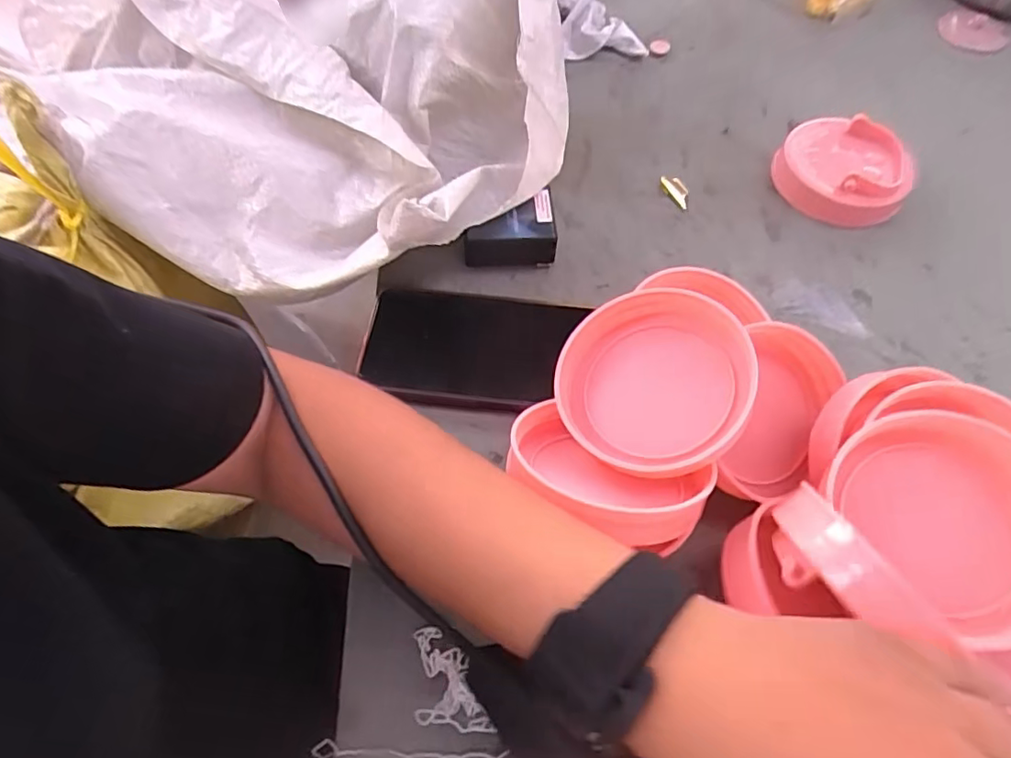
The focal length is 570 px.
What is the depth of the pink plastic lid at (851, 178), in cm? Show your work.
Edges: (770, 171), (915, 171)
Physical size ~ 10.9 cm
Size in the image = 915 - 770 = 145 px
Depth = focal length * physical size / size in the image = 570 * 10.9 / 145 = 42.8 cm
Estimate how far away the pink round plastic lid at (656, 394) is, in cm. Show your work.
Edges: (553, 382), (758, 382)
Physical size ~ 10.9 cm
Size in the image = 758 - 553 = 205 px
Depth = focal length * physical size / size in the image = 570 * 10.9 / 205 = 30.3 cm
